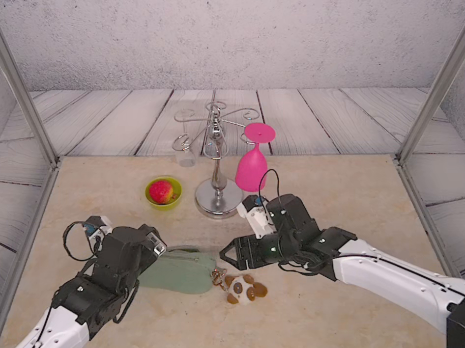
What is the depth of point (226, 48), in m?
0.988
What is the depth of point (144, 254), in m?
0.618
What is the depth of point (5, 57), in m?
0.967
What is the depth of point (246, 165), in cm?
93.8
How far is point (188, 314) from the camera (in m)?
0.894
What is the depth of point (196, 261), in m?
0.844
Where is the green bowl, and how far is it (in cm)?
(177, 188), 109.9 cm
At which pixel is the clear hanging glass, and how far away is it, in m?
(186, 154), 1.063 m
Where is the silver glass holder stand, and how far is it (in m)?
(218, 198), 1.113 m
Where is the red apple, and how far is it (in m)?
(160, 191), 1.068 m
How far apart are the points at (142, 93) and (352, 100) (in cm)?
62.4
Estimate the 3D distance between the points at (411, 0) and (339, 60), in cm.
20.4
